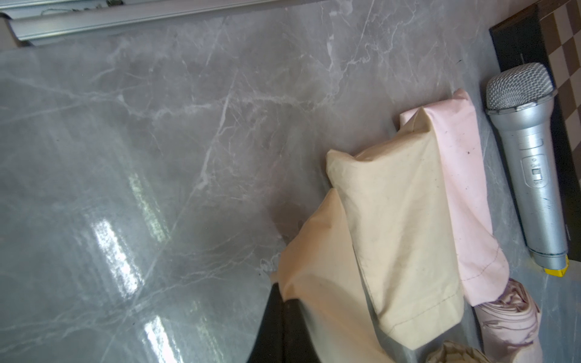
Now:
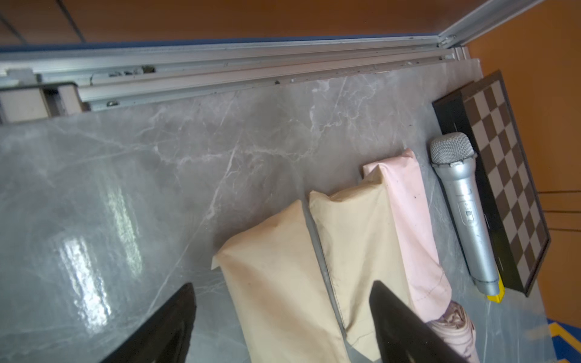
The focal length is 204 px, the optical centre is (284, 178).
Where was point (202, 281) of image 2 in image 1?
[198, 265]
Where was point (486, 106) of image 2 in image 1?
[568, 26]
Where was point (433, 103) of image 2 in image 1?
[491, 29]
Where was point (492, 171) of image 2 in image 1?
[571, 115]
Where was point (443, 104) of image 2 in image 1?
[508, 28]
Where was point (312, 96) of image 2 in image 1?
[330, 21]
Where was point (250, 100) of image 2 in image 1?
[245, 28]
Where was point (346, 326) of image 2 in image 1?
[378, 311]
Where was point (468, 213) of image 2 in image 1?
[535, 171]
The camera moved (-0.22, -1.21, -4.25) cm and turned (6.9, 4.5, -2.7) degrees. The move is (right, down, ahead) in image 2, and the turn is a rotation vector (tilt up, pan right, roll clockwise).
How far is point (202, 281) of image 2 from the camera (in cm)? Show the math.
In image 1: (198, 265)
Lens distortion: small, but non-square pixels can throw off triangulation
Depth by eye ≈ 15.8 cm
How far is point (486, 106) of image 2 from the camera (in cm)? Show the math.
In image 1: (568, 26)
Lens distortion: small, but non-square pixels can throw off triangulation
Depth by eye ≈ 32.2 cm
